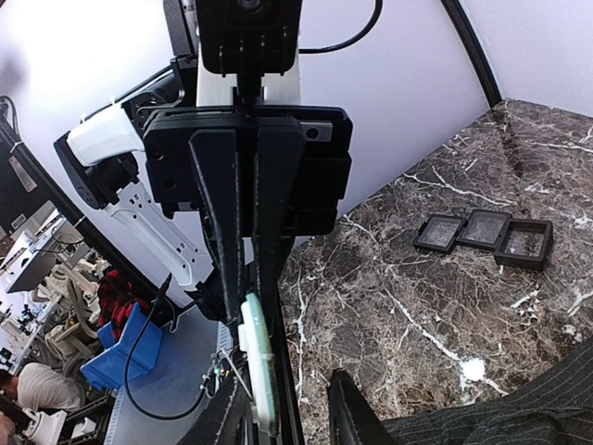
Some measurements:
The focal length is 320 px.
Input: Check whether the surface at (528, 375) lies at a greater depth than the surface at (334, 98).
[a] Yes
[b] No
Output: b
Input: Check whether the surface at (380, 373) lies at a greater depth than the surface at (519, 298).
[a] No
[b] Yes
Output: b
Input: Check whether the surface at (413, 389) lies at a greater depth than the surface at (177, 180).
[a] Yes
[b] No
Output: a
Input: Report the depth value at the surface at (422, 122).
[a] 295.0 cm
[b] 628.4 cm
[c] 65.0 cm
[d] 138.5 cm
Output: c
Input: The surface at (413, 389) is how far from the surface at (519, 298)?
[a] 24.5 cm
[b] 16.5 cm
Output: b
Input: Using depth, how far is the surface at (380, 373) from the surface at (422, 122)?
[a] 76.7 cm
[b] 54.2 cm
[c] 108.6 cm
Output: b
Input: Distance of the surface at (334, 98) relative to the surface at (528, 375)?
[a] 12.3 cm
[b] 57.9 cm
[c] 26.7 cm
Output: b
